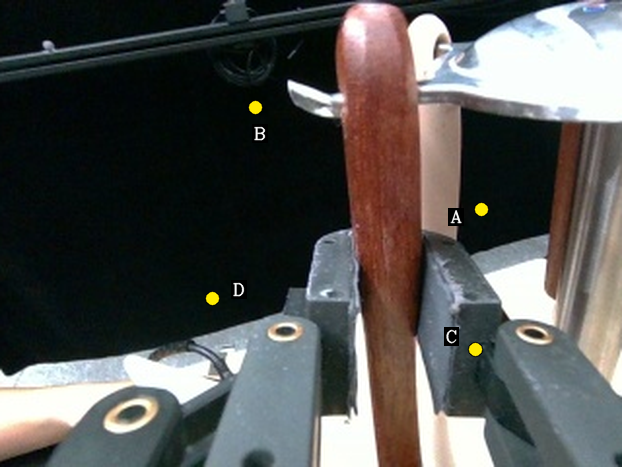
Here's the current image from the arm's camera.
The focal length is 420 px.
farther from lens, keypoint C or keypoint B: keypoint B
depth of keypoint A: 136.4 cm
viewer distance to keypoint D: 135.1 cm
